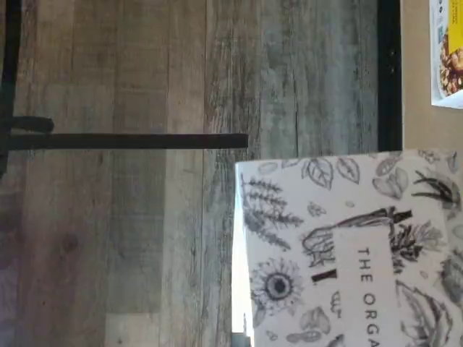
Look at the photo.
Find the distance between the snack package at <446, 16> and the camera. 46.9 centimetres
